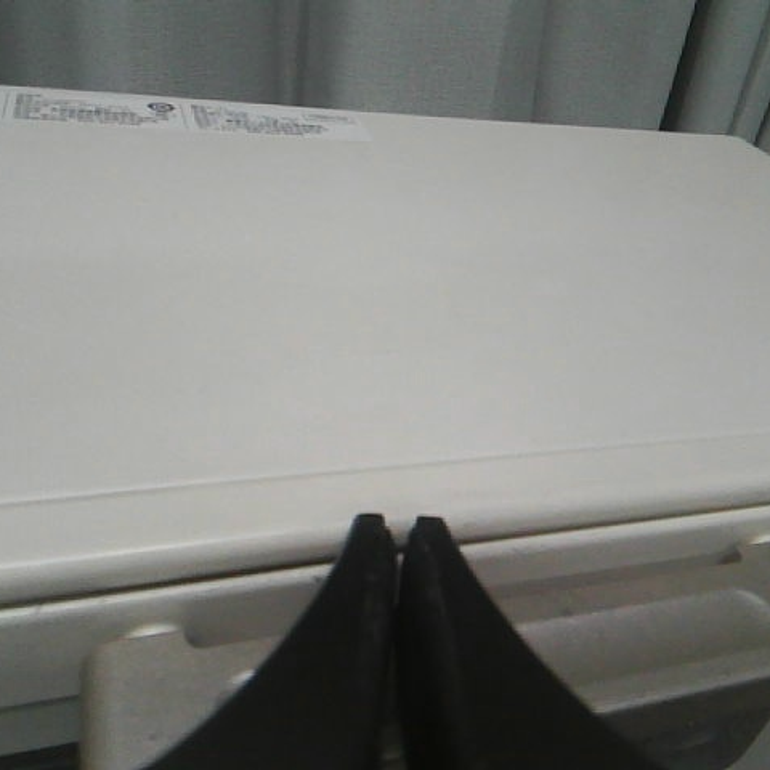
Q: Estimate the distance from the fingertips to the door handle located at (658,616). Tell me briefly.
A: 51mm, roughly.
